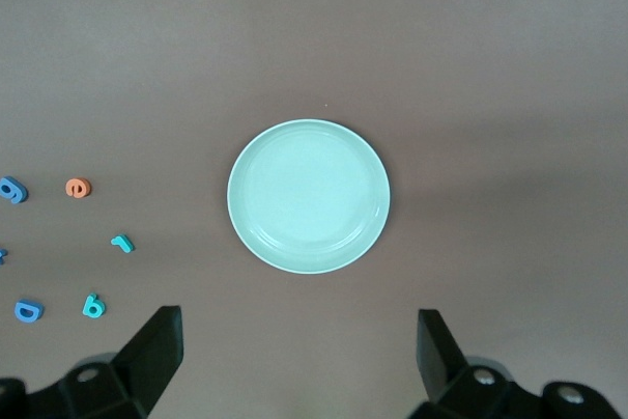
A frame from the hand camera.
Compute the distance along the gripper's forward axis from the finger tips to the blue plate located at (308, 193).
Roughly 13.7 in.
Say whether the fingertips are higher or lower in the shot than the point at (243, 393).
Higher.
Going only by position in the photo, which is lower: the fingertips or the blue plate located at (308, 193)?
The fingertips.
